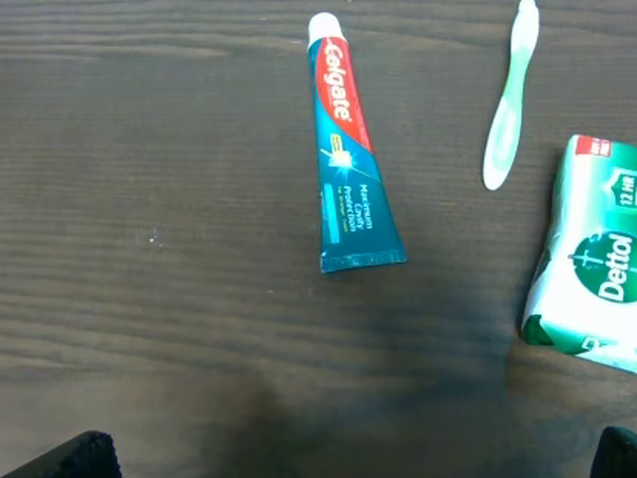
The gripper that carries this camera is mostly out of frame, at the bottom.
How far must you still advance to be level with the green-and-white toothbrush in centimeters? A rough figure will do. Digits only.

16

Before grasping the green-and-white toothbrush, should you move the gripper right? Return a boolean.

True

